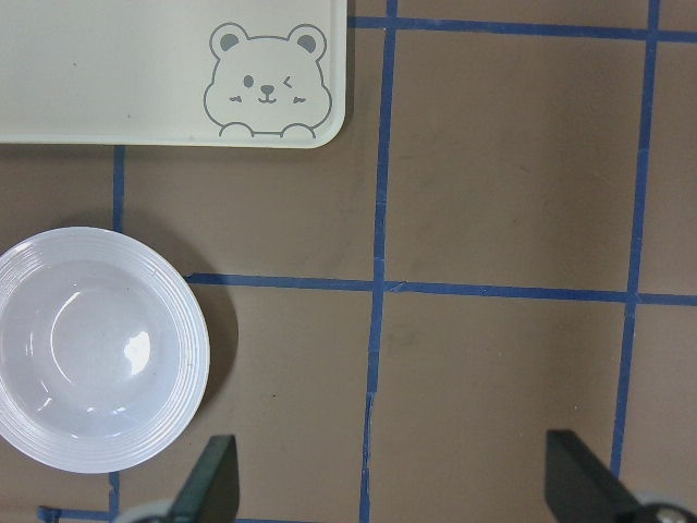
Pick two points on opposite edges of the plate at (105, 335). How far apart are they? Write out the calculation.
Actual span ≈ 22.2 cm
Edge pixels: (104, 230), (104, 472)
Apparent span = 472 - 230 = 242 px
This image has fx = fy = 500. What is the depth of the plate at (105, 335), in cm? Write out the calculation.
Distance from the camera = focal length × actual span / apparent span = 500 × 22.2 / 242 = 45.9 cm
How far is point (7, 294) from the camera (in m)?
0.451
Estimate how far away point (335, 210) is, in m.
0.470
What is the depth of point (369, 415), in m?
0.485
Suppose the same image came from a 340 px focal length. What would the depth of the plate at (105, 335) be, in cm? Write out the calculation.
Distance from the camera = focal length × actual span / apparent span = 340 × 22.2 / 242 = 31.2 cm
